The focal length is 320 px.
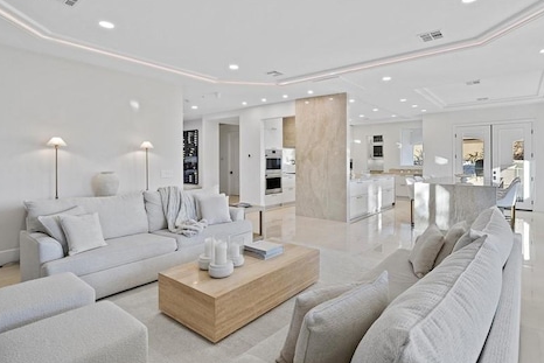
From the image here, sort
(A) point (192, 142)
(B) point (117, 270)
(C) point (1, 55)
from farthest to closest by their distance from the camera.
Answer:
(A) point (192, 142) → (C) point (1, 55) → (B) point (117, 270)

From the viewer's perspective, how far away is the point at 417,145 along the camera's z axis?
10140mm

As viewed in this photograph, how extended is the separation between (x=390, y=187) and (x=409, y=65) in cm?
444

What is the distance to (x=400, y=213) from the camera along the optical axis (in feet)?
24.0

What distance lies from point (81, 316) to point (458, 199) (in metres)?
4.77

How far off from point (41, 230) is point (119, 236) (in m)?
0.69

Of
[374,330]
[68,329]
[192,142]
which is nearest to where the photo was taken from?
[374,330]

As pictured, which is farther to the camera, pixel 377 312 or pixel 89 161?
pixel 89 161

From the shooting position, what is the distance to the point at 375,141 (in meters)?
11.0

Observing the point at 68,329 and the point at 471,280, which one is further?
the point at 68,329

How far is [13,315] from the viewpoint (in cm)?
192

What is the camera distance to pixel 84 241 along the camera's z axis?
329 centimetres

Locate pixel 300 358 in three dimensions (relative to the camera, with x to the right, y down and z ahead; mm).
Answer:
(101, 573, 1084)

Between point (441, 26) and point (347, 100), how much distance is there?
10.5ft

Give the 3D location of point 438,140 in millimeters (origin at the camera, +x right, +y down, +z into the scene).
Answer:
(4770, -1176, 8573)

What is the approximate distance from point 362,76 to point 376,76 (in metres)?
0.23

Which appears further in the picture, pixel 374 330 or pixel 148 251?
pixel 148 251

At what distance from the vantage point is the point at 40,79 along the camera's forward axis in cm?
451

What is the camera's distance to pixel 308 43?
3755 millimetres

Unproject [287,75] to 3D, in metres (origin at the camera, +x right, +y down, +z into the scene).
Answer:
(0.29, -1.82, 5.29)

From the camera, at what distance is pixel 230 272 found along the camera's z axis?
269cm

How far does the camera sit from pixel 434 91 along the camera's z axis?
246 inches

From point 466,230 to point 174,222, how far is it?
326 cm
